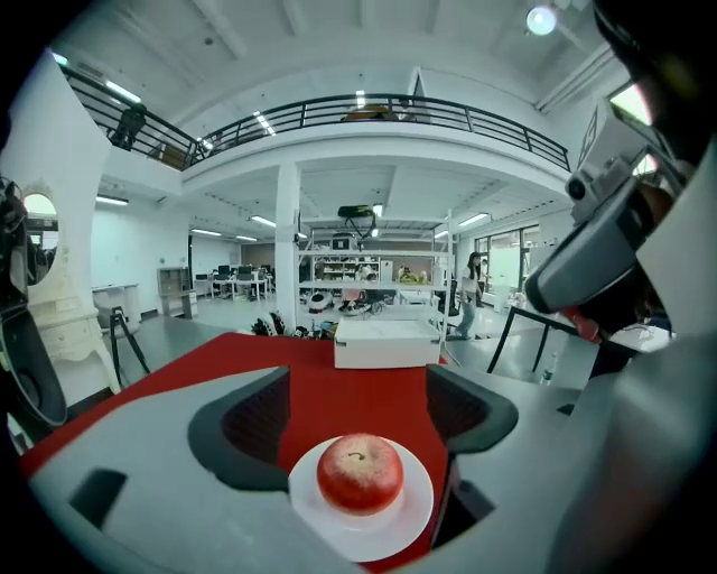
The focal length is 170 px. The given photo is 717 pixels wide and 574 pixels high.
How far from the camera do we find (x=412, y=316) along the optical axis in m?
2.157

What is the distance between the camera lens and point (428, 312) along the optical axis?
7.664ft

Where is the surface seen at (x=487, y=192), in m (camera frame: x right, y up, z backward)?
(2.587, 1.856, -2.637)

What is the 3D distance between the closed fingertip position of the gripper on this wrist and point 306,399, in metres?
0.241

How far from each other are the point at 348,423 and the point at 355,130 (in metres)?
2.588

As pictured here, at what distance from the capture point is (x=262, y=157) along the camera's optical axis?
6.216ft

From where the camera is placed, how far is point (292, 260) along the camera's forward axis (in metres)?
2.101

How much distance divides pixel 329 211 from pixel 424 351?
5.014 meters

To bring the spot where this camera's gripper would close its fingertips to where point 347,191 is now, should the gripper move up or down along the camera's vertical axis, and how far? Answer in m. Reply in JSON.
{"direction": "up", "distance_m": 2.109}

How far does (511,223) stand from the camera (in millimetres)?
3989

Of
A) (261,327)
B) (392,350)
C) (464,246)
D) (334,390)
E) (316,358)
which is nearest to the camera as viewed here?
(334,390)

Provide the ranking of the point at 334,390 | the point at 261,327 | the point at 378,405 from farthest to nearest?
1. the point at 261,327
2. the point at 334,390
3. the point at 378,405

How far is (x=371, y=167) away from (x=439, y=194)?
1771 mm

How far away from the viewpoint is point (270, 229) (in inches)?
189.69

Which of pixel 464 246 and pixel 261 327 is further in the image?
pixel 464 246

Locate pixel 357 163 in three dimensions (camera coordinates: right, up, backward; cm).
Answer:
(-0.5, 163.3, -197.6)

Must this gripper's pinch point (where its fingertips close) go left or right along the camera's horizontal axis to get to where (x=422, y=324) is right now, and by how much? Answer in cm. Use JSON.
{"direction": "right", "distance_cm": 16.5}

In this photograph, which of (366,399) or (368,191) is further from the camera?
(368,191)

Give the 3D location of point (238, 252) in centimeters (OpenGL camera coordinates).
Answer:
(-454.8, 121.9, -555.5)

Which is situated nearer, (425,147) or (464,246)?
(425,147)

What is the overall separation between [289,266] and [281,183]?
1.128m

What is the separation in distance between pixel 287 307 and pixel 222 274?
4.811 metres

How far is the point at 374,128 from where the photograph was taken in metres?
1.653

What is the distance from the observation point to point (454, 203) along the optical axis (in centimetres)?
366.9

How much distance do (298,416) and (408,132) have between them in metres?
2.632

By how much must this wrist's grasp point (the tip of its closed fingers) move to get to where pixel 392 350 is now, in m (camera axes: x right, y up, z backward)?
(0.069, -0.093, -0.250)

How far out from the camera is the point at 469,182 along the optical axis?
8.441 ft
